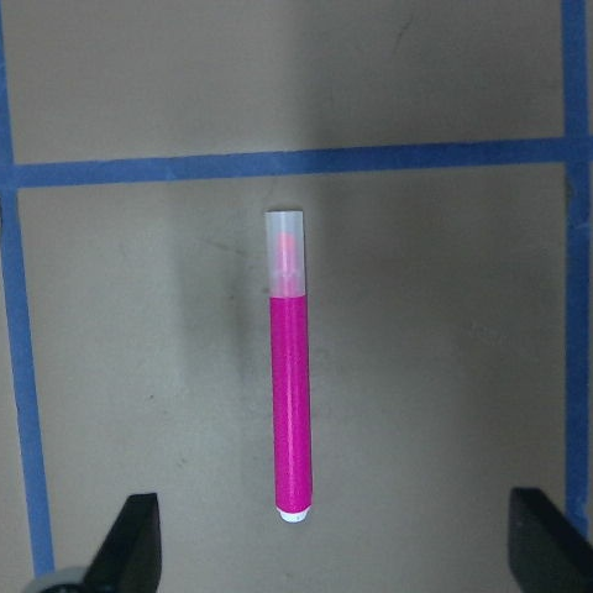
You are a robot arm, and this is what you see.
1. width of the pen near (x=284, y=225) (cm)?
1.4
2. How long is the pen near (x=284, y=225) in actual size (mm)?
133
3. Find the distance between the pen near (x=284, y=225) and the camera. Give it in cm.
22.8
